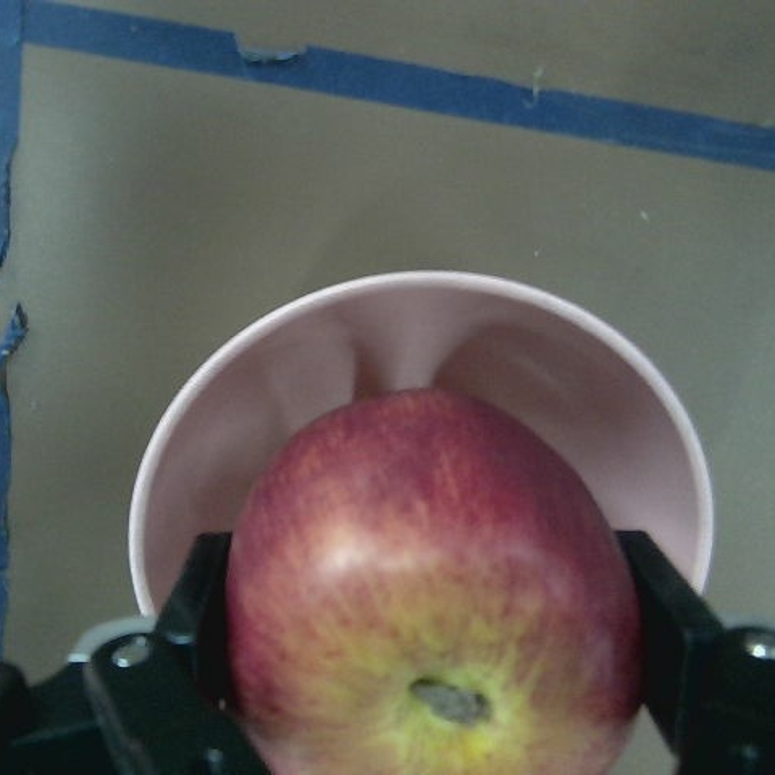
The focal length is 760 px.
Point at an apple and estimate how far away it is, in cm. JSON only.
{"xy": [433, 609], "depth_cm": 10.8}
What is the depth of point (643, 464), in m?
0.168
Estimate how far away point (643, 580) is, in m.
0.129
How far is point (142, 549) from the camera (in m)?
0.154
